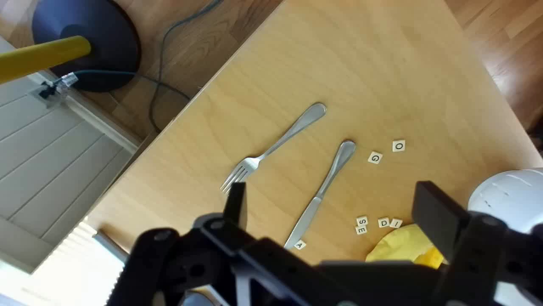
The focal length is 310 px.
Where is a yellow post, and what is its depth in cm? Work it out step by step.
Pixel: (36, 58)
Edge pixels: (38, 44), (46, 68)
Apparent span = sqrt((46 - 38)^2 + (68 - 44)^2) = 25 px
Real span: about 6.7 cm
Distance from the camera = focal length * real span / apparent span = 310 * 6.7 / 25 = 83.1 cm
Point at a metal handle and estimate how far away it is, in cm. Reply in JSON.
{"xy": [315, 111], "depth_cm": 47.1}
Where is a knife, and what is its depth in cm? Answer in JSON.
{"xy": [345, 151], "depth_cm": 49.4}
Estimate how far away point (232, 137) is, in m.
0.490
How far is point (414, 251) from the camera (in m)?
0.541
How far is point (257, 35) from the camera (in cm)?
42.2
